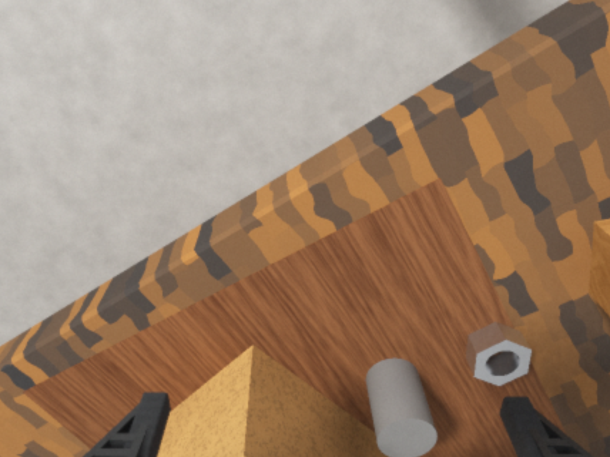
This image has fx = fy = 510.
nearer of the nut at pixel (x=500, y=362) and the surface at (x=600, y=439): the nut at pixel (x=500, y=362)
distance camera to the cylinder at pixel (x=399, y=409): 23.1 cm
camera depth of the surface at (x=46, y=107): 113.3 cm
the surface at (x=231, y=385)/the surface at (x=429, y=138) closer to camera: the surface at (x=429, y=138)
